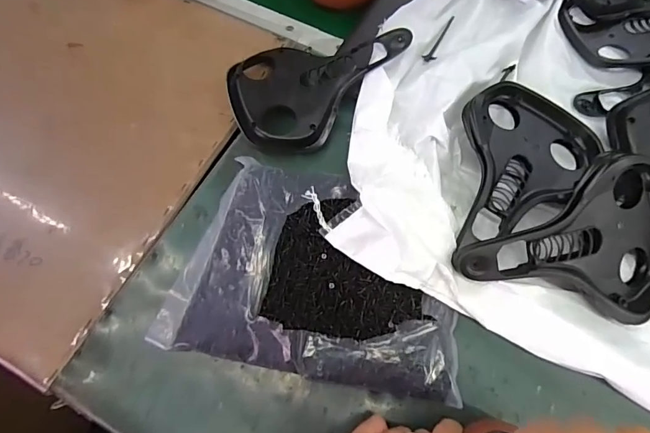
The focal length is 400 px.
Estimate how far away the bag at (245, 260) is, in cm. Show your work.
Opposite edges: (146, 332), (461, 396)
Real size: about 34.1 cm
Apparent size = sqrt((461 - 146)^2 + (396 - 332)^2) = 321 px
Depth = focal length * real size / apparent size = 400 * 34.1 / 321 = 42.5 cm
